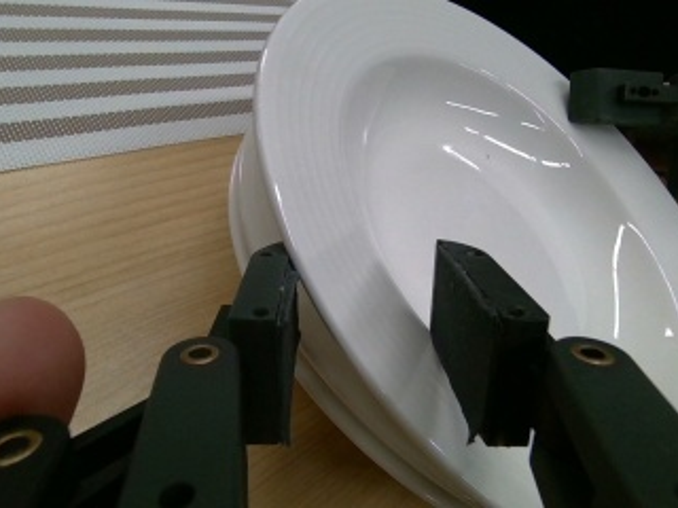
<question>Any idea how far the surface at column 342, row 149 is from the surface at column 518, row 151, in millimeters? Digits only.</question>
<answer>117</answer>
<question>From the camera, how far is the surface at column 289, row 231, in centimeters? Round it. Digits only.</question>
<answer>9</answer>
